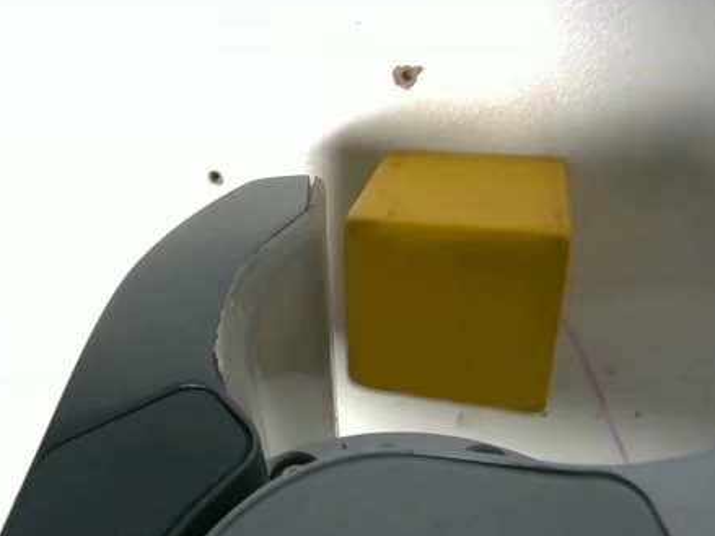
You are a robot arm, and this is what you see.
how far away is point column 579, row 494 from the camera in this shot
5.7 centimeters
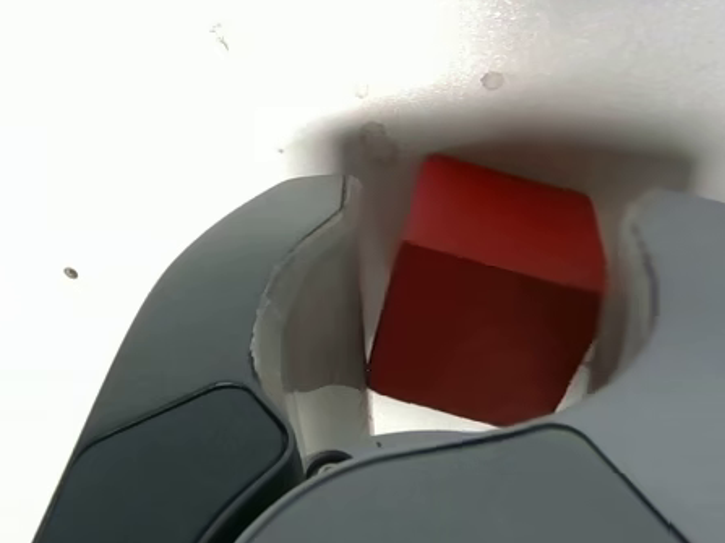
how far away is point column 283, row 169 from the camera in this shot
15.5 centimeters
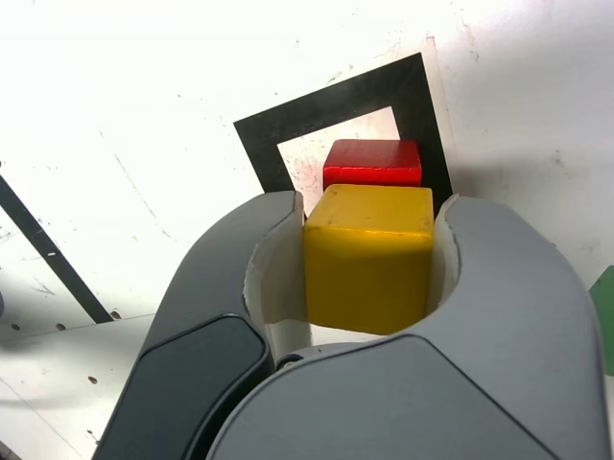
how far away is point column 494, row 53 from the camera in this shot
15.9 centimeters
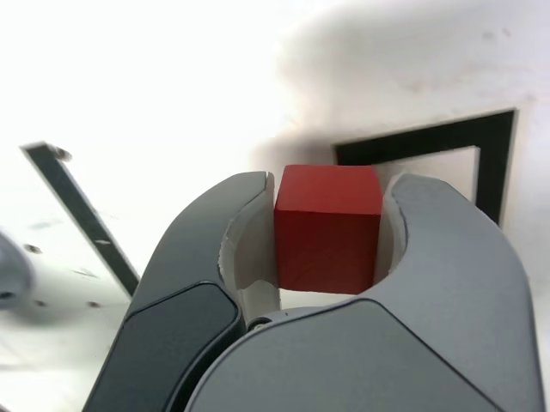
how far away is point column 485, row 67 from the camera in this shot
16.5 centimeters
